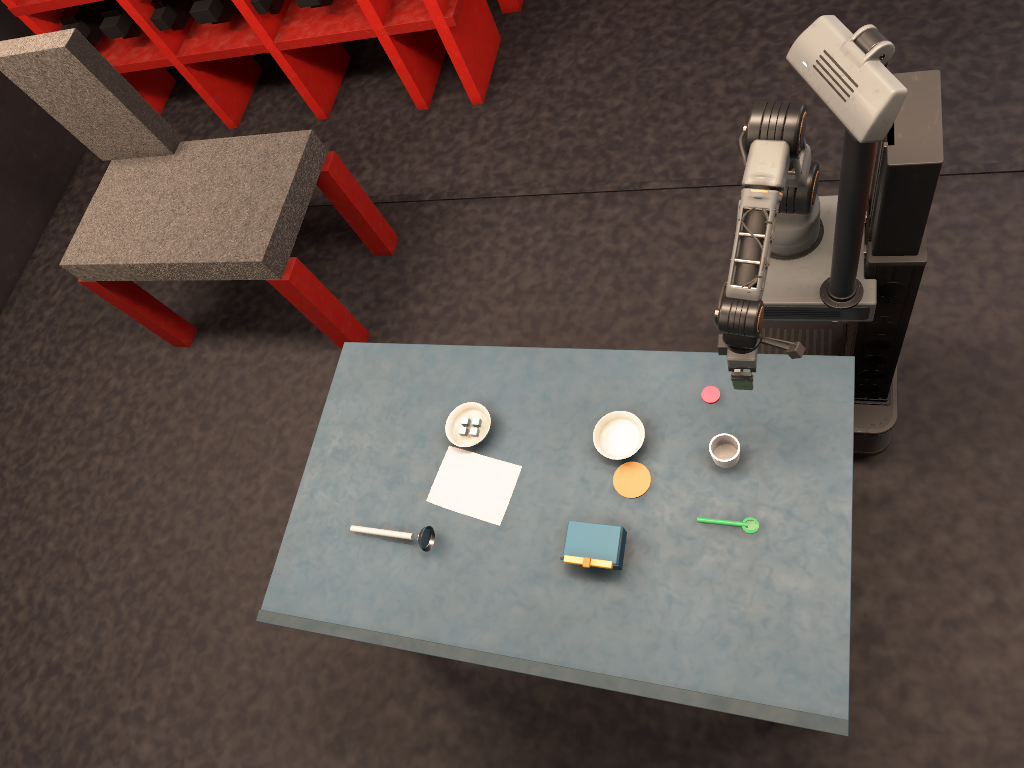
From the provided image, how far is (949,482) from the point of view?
7.508 ft

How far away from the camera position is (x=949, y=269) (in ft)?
8.449

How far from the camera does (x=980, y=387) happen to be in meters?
2.379

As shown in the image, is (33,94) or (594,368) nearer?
(594,368)

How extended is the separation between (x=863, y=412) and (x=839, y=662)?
37.01 inches

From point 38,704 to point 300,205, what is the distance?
87.60 inches

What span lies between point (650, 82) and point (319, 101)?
1.716 metres

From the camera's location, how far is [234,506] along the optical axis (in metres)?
3.084

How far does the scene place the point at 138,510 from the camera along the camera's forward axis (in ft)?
10.608

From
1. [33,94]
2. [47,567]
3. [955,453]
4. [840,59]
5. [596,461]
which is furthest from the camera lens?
[47,567]

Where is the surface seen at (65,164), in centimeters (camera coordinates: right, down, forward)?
(-265.6, -130.5, 445.7)

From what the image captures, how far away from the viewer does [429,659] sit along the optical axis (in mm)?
2555

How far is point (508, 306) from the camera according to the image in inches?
121.58

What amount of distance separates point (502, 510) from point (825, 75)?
1.174m

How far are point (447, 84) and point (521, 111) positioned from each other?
50.2 cm

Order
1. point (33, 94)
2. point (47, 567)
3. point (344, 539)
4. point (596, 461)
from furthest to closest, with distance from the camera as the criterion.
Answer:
point (47, 567) > point (33, 94) > point (344, 539) > point (596, 461)

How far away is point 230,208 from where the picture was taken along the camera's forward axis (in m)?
2.813

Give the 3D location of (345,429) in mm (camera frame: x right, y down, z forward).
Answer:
(-469, 128, 2112)

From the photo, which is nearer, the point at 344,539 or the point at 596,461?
the point at 596,461

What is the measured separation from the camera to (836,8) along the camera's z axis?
3227mm

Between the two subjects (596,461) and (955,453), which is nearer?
(596,461)

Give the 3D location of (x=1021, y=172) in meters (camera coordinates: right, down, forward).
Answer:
(1.799, -0.747, 2.645)

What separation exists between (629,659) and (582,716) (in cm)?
83.5
